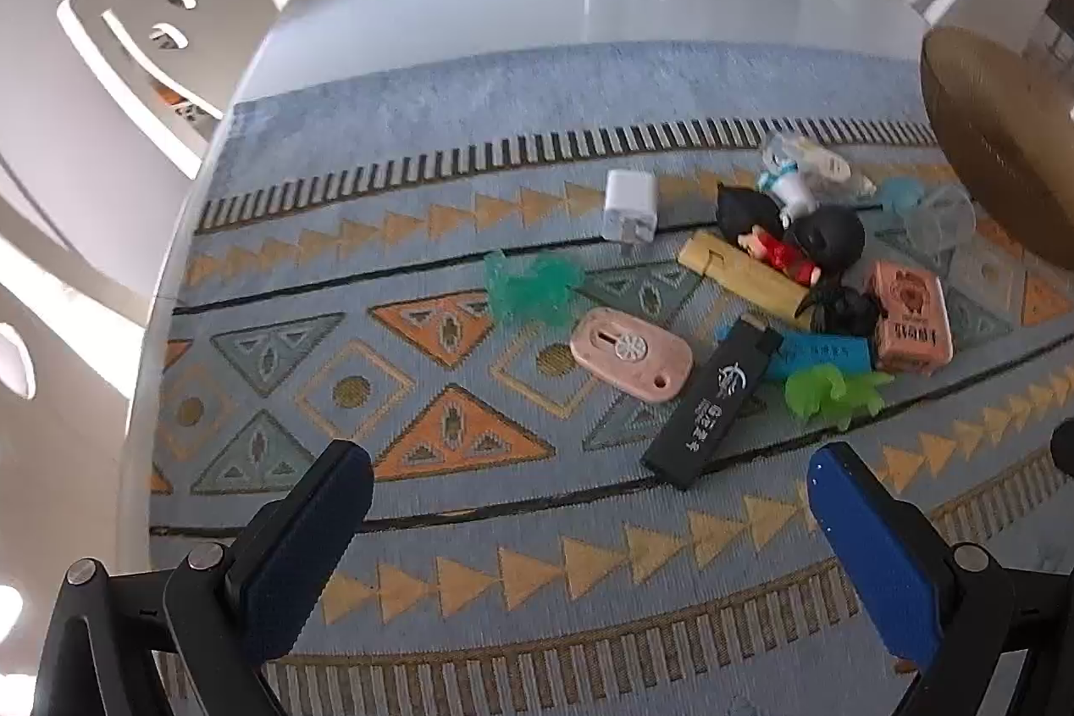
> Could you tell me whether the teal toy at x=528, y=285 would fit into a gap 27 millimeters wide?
no
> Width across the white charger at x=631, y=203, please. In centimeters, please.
2.7 centimeters
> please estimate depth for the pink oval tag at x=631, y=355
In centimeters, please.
23.0 centimeters
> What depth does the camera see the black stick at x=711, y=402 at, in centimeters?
21.1 centimeters
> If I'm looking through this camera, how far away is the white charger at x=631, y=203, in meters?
0.258 meters
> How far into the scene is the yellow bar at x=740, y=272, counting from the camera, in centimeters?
25.5 centimeters
